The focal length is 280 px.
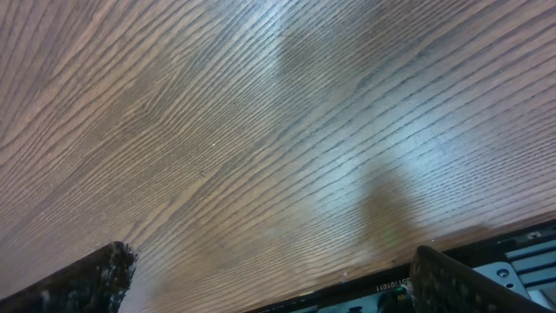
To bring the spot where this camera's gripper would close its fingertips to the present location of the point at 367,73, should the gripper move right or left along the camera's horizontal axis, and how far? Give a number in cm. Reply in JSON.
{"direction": "right", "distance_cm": 7.0}

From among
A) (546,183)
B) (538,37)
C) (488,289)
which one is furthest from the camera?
(546,183)

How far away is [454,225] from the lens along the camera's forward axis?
0.269m

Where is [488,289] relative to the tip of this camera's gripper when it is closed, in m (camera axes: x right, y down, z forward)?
(0.050, -0.003, -0.029)

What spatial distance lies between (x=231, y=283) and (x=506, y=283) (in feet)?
0.996

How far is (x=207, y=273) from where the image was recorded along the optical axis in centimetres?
37.8

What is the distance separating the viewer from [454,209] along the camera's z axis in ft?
0.853

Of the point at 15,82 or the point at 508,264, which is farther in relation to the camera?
the point at 15,82

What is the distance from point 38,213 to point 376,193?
0.433 meters

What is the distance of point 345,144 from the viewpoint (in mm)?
246

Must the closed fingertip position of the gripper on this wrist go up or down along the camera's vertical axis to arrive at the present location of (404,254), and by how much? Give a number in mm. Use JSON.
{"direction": "down", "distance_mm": 66}

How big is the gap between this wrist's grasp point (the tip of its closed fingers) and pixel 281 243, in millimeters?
237

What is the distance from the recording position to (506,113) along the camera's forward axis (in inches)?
8.25

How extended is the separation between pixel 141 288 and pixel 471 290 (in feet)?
1.547

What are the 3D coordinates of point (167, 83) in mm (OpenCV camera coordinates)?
(-95, -63, 246)

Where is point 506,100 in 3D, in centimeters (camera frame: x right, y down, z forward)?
(17.0, -4.0, 20.5)

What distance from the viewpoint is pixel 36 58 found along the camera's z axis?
257 millimetres

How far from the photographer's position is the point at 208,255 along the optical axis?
0.358 m

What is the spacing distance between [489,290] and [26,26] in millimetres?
350

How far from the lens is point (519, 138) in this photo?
0.713ft

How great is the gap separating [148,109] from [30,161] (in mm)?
187

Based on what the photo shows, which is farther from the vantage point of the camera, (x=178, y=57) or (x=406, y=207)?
(x=406, y=207)

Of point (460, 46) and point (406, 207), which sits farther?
point (406, 207)

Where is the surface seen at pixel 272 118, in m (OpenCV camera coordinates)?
(-0.003, -0.032, 0.246)

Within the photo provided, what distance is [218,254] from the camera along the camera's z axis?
354mm

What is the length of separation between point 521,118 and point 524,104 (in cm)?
1.1

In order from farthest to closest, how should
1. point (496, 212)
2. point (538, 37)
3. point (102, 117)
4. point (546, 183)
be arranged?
1. point (102, 117)
2. point (496, 212)
3. point (546, 183)
4. point (538, 37)
